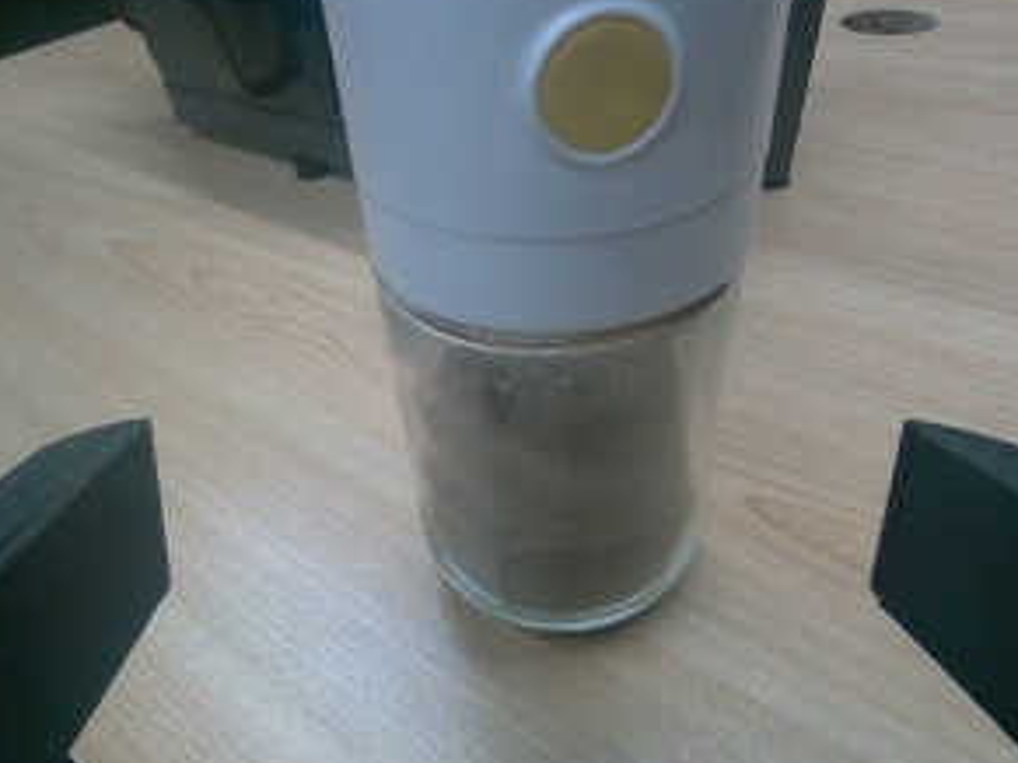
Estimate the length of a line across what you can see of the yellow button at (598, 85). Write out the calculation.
Real span ≈ 1.4 cm
Edges: (540, 85), (669, 85)
Span in the image = 669 - 540 = 129 px
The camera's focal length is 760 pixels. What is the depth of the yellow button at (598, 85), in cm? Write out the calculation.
Distance from the camera = focal length × real span / span in the image = 760 × 1.4 / 129 = 8.2 cm
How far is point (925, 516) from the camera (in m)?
0.083
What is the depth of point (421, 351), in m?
0.116
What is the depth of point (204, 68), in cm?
34.7
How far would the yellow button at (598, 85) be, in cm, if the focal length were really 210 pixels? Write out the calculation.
Distance from the camera = focal length × real span / span in the image = 210 × 1.4 / 129 = 2.3 cm
